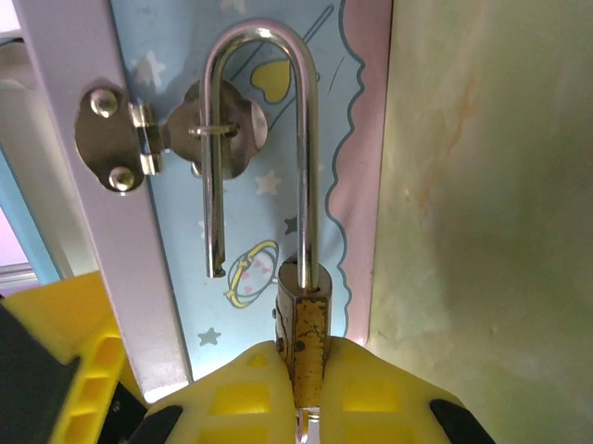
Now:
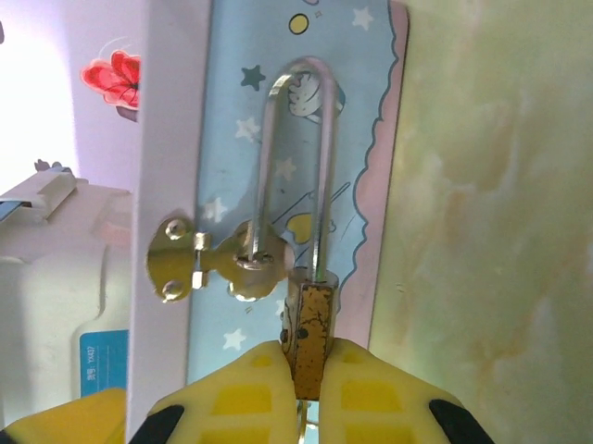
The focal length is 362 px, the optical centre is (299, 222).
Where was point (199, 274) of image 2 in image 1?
moved
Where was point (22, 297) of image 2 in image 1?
[37, 124]
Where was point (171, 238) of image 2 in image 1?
moved
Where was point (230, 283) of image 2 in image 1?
moved
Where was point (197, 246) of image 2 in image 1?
moved
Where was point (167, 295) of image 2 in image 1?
moved
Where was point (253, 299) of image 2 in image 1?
moved
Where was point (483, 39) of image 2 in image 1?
out of view
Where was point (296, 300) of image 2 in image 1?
moved
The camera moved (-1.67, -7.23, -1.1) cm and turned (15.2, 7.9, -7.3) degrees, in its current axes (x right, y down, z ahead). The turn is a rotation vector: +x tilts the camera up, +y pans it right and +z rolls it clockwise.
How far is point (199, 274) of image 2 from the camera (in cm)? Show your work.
In image 1: it moved, so can't triangulate
Depth by eye ≈ 9.9 cm
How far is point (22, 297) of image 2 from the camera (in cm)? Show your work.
In image 1: (37, 124)
Lens distortion: small
Corrected for the turn = (37, 124) rotated by (-15.2, -7.9, 7.3) degrees = (-21, 179)
Disparity in y = 179 − 297 = -118 px
Pixels from centre = 179 − 222 = -43 px
Depth = (focal length × move down − pixels from centre × move ahead) / disparity = (362 × (-7.23) − (-43) × (-1.1)) / (-118) = (-2617.26 − 47.3) / (-118) = -2664.56 / (-118) = 22.6 cm
